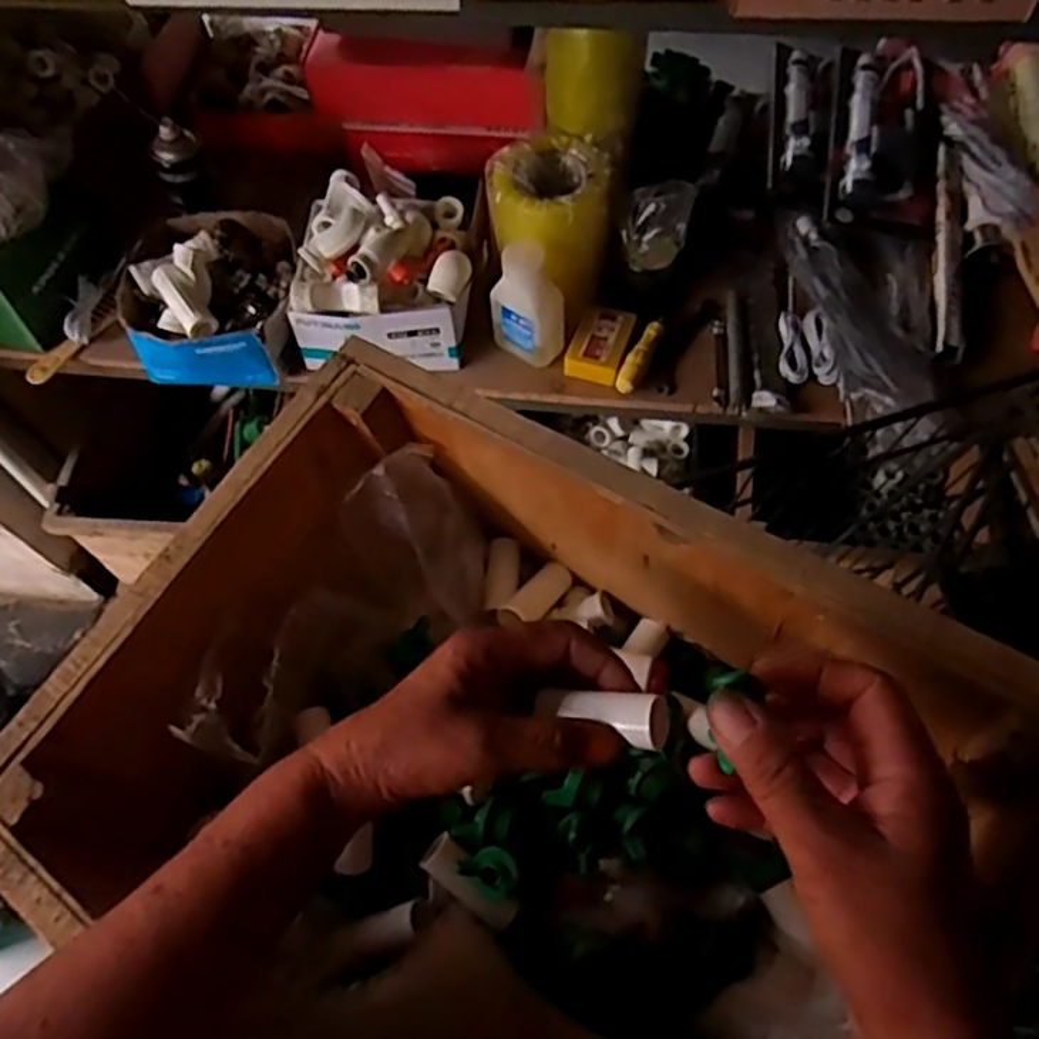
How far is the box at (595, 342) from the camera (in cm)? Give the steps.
Edges: (612, 309), (584, 381)
Actual span across the line of sight ≈ 9.5 cm
Apparent span = √((612 - 584)² + (381 - 309)²) = 77 px
Focal length ≈ 820 px
Distance from the camera = focal length × actual span / apparent span = 820 × 9.5 / 77 = 101.2 cm
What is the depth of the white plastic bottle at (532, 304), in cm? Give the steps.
Edges: (527, 241), (533, 366)
Actual span across the line of sight ≈ 14.8 cm
Apparent span = √((533 - 527)² + (366 - 241)²) = 125 px
Distance from the camera = focal length × actual span / apparent span = 820 × 14.8 / 125 = 97.1 cm
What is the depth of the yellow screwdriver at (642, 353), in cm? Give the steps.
Edges: (658, 320), (621, 394)
Actual span across the line of sight ≈ 10.2 cm
Apparent span = √((658 - 621)² + (394 - 320)²) = 83 px
Distance from the camera = focal length × actual span / apparent span = 820 × 10.2 / 83 = 100.8 cm
